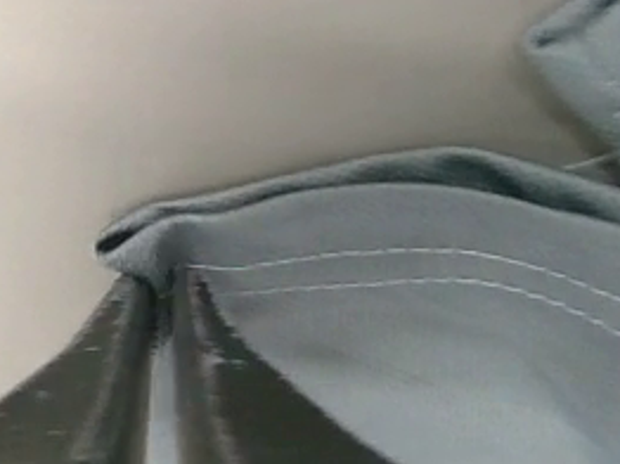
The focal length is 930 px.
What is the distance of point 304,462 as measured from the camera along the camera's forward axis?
3.05 inches

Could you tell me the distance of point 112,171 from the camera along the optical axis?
0.139 m

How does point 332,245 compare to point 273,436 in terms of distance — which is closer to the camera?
point 273,436

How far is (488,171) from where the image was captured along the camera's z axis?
141 mm

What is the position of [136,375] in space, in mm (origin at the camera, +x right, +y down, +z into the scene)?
(-18, 15, 98)

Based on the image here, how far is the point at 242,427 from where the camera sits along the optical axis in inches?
3.37

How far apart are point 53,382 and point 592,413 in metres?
0.101

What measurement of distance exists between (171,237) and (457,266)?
0.146ft

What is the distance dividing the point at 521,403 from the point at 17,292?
3.39 inches

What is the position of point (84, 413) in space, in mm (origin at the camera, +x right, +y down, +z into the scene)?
(-21, 17, 87)

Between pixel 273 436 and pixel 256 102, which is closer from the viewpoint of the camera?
pixel 273 436

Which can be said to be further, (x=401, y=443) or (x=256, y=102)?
(x=401, y=443)

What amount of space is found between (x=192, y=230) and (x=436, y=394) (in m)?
0.051

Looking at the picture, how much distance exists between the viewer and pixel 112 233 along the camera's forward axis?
143 mm

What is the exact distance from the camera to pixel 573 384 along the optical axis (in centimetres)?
16.1

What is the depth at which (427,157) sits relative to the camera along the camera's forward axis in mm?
139

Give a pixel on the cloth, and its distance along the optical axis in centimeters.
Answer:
[566, 346], 15.7 centimeters

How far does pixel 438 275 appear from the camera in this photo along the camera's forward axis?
0.149 metres
